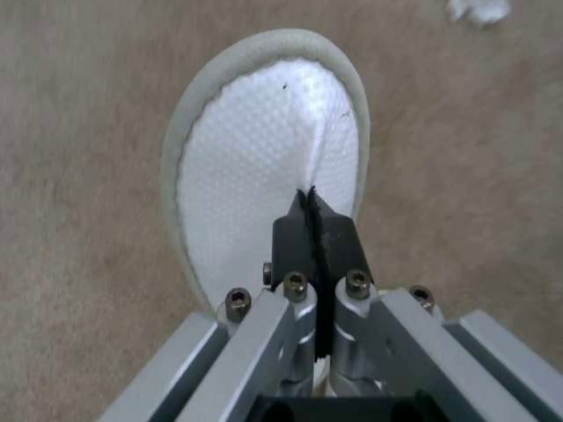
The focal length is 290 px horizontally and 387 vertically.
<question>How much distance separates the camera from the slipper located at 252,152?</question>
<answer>Maybe 14 cm.</answer>
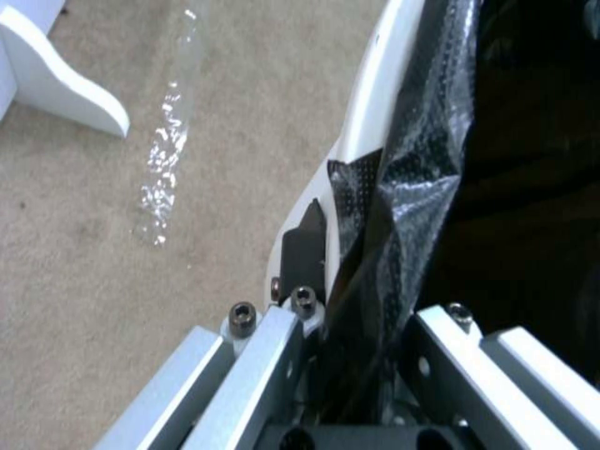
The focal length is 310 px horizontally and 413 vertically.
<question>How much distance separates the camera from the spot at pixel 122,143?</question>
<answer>Maybe 47 cm.</answer>
